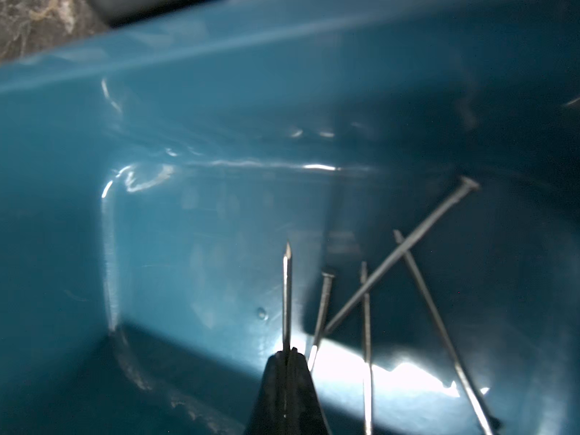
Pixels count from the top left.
how far away is the box at pixel [32, 188] from the camera in this shot
Measure in cm. No need to be exact. Use a full sentence. The camera's distance to the box at pixel [32, 188] comes out to 11cm.
Of the point at [385, 245] and the point at [28, 247], which sits deeper in the scene? Use a full sentence. Looking at the point at [385, 245] and the point at [28, 247], the one further back is the point at [28, 247].
Which one's nearer, the point at [148, 388] or the point at [533, 394]? Use a full sentence. Measured from the camera, the closer of the point at [148, 388] and the point at [533, 394] is the point at [533, 394].
Estimate how far from the lens the point at [393, 289] is. Measure in cm. No need to be exact. Use a full sentence. In camera coordinates, the point at [393, 289] has a depth of 9cm.
Distance from the point at [385, 245] to the box at pixel [32, 188], in cm? No need to be exact. Use a full sentence. Measured point to point, the box at pixel [32, 188] and the point at [385, 245] are 16cm apart.
please estimate depth for the point at [340, 371]
Measure in cm. No need to be exact. Use a full sentence. The depth at the point at [340, 371] is 10cm.
Tell me the distance between the camera and the point at [293, 173]. Measure in cm. No need to be exact. Use a full sentence. From the look of it, the point at [293, 173] is 10cm from the camera.
